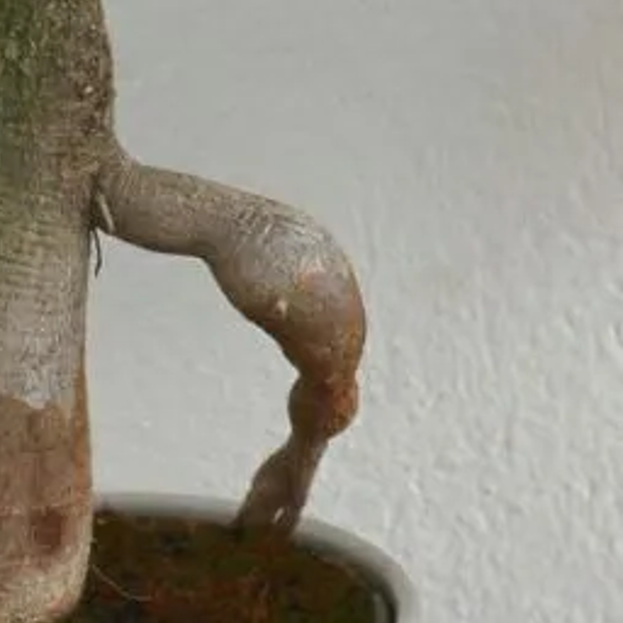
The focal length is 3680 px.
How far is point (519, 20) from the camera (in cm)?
91.4
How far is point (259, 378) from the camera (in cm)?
93.8
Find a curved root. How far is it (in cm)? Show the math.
Position in the image: (268, 295)
Edge pixels: (118, 149), (332, 436)
Size in pixels = √((332 - 118)² + (436 - 149)²) = 358 px
Physical size ≈ 7.6 cm
Depth = focal length × physical size / size in pixels = 3680 × 7.6 / 358 = 78.1 cm
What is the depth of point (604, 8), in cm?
91.4
